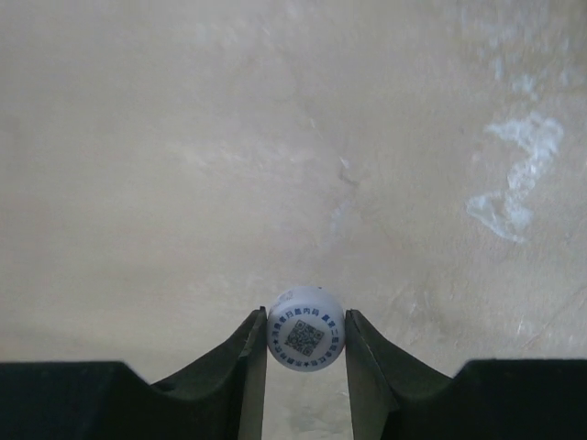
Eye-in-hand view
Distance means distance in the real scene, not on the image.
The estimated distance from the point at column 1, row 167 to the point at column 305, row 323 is 10.3 inches.
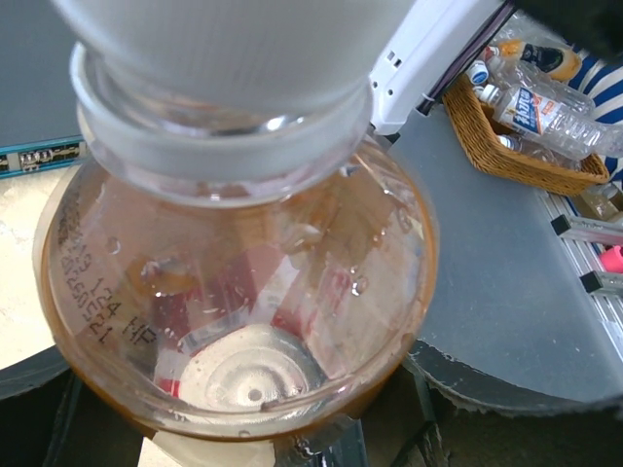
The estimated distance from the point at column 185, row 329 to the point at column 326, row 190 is 1.4 inches.
